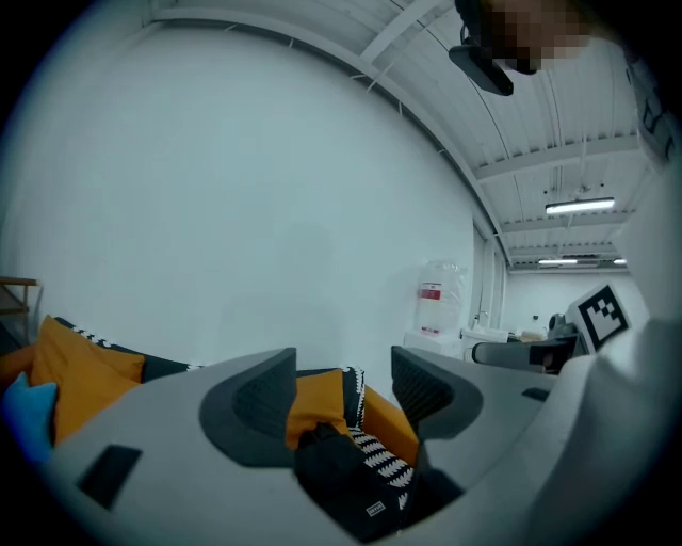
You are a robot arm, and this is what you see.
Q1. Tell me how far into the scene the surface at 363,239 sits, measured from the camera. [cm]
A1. 82.2 cm

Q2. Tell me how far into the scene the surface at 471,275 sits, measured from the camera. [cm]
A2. 173.0 cm

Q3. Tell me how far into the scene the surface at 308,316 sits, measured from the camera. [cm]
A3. 65.9 cm

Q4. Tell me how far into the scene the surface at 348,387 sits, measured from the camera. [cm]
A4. 65.4 cm

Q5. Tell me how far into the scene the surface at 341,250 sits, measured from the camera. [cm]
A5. 75.1 cm

